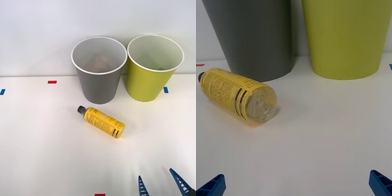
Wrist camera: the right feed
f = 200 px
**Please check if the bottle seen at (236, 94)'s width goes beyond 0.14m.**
no

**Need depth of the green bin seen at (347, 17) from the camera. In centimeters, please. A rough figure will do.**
~34cm

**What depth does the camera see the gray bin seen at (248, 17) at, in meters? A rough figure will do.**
~0.36m

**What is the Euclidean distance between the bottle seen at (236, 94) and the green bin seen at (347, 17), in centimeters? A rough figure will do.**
~23cm

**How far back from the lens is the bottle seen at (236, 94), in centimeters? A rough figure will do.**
~29cm

